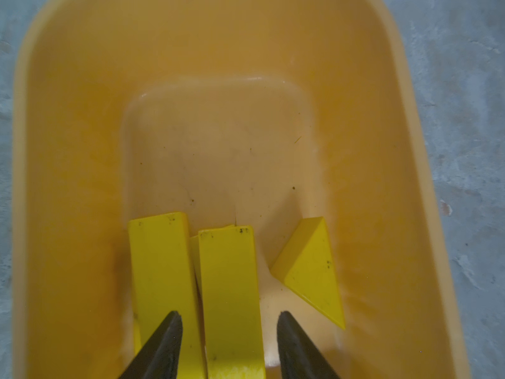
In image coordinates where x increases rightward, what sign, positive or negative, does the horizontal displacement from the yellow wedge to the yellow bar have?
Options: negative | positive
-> negative
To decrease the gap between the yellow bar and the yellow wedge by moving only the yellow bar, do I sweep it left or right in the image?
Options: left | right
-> right
